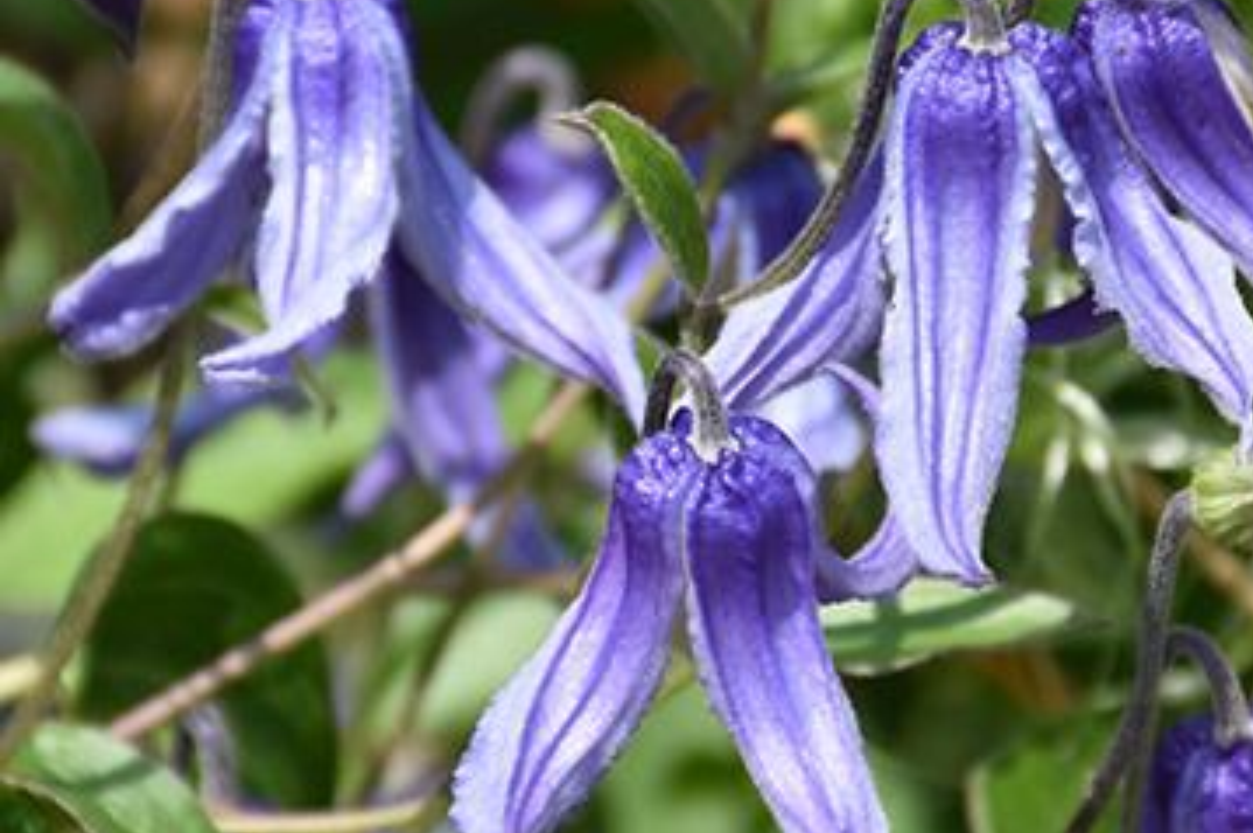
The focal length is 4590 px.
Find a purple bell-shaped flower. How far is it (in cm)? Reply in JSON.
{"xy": [334, 201], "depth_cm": 33.4}
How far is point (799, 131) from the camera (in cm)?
40.3
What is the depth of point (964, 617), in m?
0.364
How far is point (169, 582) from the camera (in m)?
0.397
